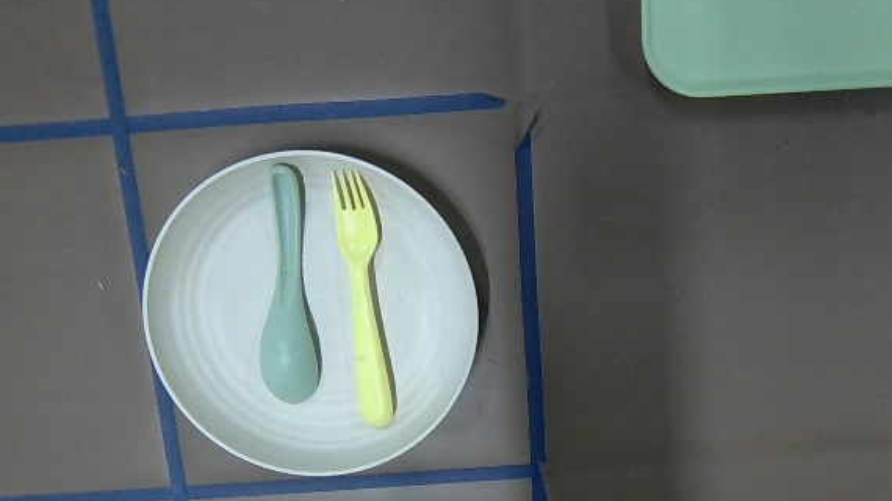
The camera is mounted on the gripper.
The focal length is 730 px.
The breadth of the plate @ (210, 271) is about 20.1 cm.
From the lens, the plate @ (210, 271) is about 45.3 cm away.
